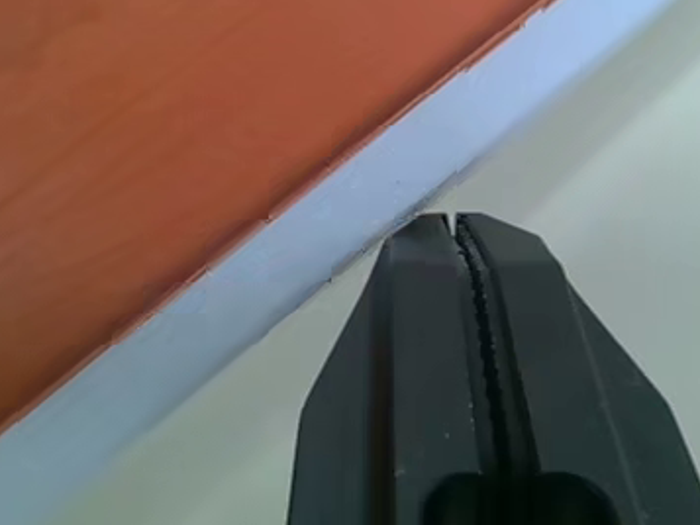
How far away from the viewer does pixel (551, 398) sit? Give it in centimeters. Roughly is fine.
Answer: 6
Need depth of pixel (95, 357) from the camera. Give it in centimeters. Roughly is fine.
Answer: 9
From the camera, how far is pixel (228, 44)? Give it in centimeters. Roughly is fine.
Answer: 10
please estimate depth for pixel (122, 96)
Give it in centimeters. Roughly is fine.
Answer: 10
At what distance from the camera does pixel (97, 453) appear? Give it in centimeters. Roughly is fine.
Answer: 9
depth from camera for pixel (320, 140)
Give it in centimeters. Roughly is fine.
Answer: 10
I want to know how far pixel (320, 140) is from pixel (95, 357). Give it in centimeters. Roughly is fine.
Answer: 4
